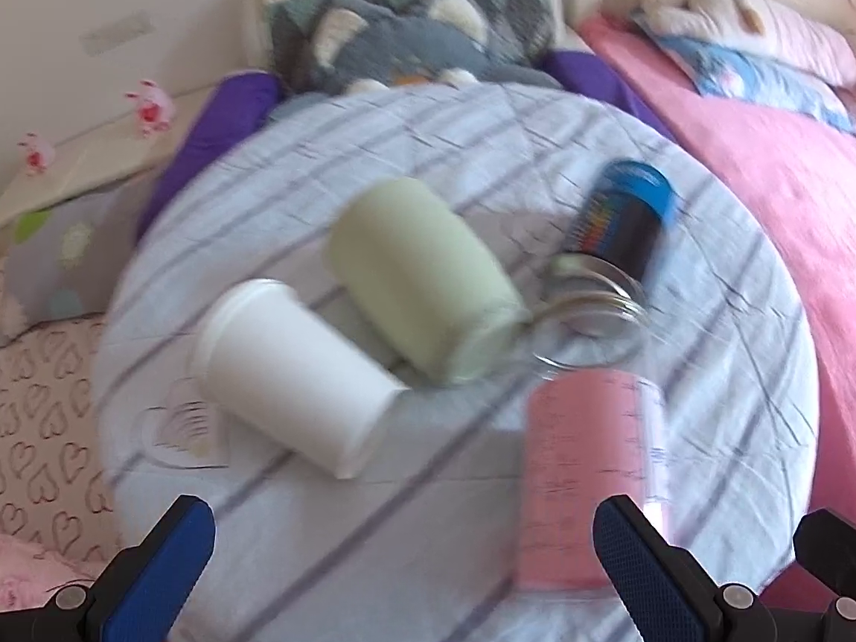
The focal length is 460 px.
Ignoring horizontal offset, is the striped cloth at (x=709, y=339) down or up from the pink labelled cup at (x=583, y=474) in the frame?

up

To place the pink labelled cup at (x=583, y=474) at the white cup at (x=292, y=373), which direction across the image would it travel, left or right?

left

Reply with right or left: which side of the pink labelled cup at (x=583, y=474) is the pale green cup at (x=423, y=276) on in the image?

left

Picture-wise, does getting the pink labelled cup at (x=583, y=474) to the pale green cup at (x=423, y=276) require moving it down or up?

up

